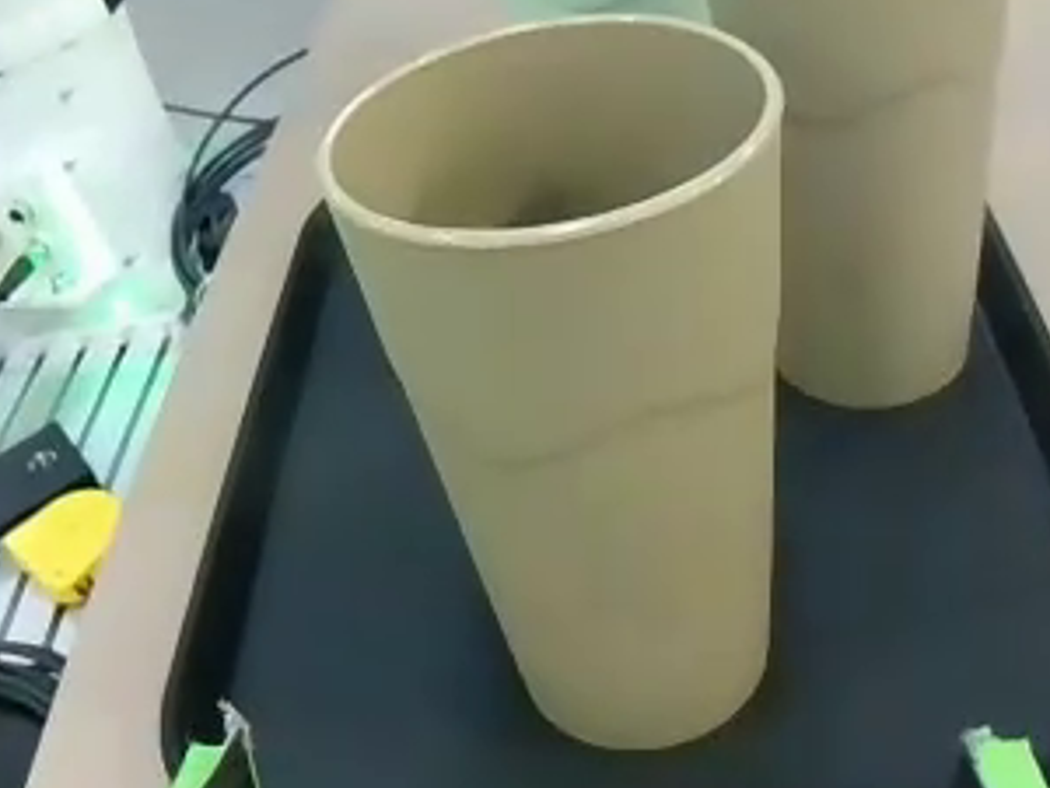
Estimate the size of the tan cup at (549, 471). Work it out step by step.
Actual size ≈ 16.3 cm
Edges: (549, 26), (549, 719)
Size in the image = 719 - 26 = 693 px
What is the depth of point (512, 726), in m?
0.32
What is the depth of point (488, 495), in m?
0.25
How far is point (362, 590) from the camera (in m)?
0.36
